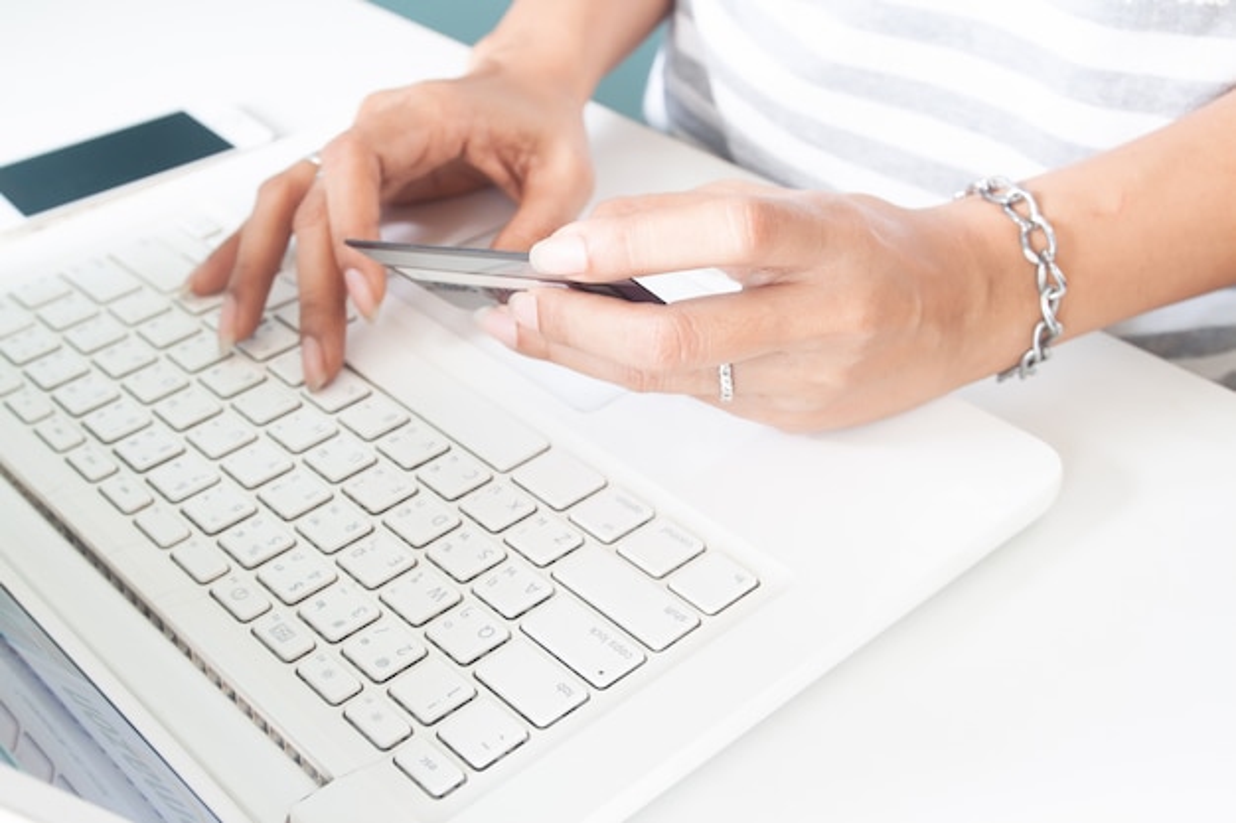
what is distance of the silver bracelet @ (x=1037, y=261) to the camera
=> 24.7 inches
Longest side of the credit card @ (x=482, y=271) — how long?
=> 3.3 inches
